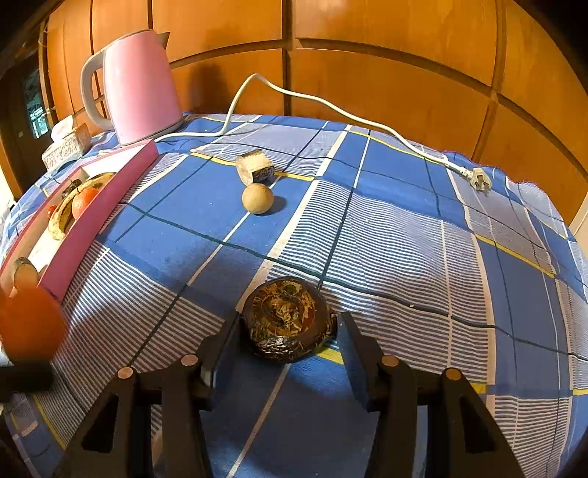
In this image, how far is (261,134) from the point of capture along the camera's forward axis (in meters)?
0.303

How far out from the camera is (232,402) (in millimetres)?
91

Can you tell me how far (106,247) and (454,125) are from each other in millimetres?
521

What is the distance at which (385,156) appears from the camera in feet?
0.855

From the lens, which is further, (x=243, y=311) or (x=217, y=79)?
(x=217, y=79)

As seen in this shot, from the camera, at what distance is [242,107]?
40.2 centimetres

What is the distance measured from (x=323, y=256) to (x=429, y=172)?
0.219 meters

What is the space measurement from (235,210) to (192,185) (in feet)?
0.221

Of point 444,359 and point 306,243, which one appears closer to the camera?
point 444,359

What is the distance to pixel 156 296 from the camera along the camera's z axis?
128 millimetres

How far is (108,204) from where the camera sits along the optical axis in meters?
0.175

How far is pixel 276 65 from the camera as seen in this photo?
1.032 feet

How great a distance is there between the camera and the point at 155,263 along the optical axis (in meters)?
0.146

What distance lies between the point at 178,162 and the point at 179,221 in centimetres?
11.8

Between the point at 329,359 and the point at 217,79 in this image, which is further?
the point at 217,79

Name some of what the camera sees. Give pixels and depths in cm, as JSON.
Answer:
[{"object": "checked cloth", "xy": [404, 235], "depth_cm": 16.7}, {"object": "dark fruit", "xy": [289, 319], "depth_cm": 9.9}]

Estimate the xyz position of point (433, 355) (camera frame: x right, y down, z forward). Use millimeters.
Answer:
(85, 58, 104)

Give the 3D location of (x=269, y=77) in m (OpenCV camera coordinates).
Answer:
(-0.038, -0.349, 0.337)
